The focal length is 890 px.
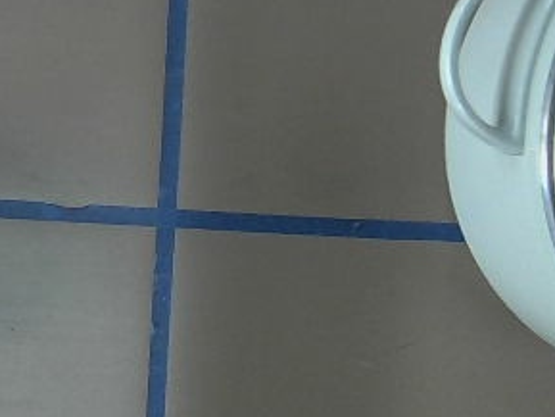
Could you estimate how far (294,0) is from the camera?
0.46 meters

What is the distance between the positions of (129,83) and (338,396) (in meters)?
0.20

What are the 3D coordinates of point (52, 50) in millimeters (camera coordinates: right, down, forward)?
(-115, -81, 447)

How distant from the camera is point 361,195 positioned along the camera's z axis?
1.548ft

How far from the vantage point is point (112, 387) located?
47.0cm

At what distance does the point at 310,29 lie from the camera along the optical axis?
0.46 metres

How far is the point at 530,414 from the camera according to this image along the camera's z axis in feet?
1.62

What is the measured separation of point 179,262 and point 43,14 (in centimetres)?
14.6

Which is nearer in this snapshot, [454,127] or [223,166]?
[454,127]

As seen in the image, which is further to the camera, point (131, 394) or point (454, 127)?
point (131, 394)

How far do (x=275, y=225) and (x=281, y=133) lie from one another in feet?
0.16

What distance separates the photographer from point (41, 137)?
452 mm

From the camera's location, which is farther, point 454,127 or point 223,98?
point 223,98

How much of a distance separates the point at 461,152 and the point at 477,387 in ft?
0.47

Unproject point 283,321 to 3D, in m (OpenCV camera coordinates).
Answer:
(0.003, 0.060, 0.475)

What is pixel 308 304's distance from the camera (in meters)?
0.48

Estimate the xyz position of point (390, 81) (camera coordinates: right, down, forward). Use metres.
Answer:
(0.057, -0.065, 0.467)

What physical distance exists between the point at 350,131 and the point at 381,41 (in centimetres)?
4.8

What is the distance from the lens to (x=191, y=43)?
1.491 ft

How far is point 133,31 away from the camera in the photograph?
0.45m

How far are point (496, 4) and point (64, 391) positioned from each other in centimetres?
28.7
